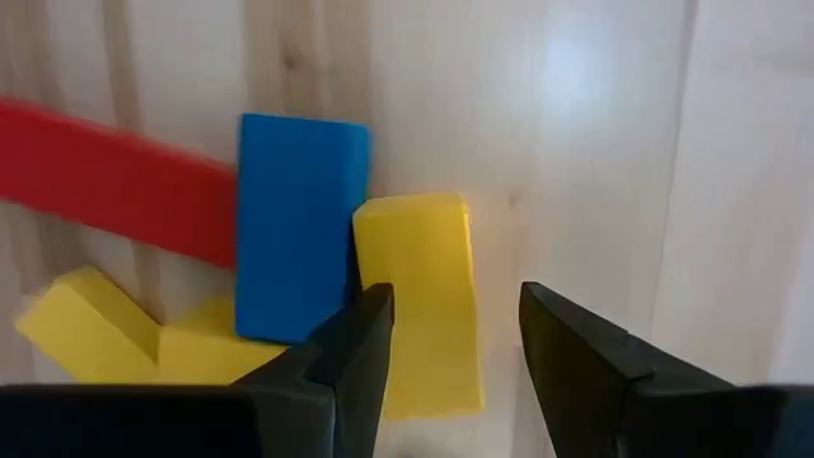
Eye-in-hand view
Were the photo printed and hung upside down on a wall, which of the yellow block @ (419, 302) or the blue block @ (299, 225) would be seen nearer the ceiling? Answer: The yellow block.
If a horizontal line sweeps down the photo from its top edge, which would it touch first, the yellow block @ (419, 302) or the blue block @ (299, 225)? Answer: The blue block.
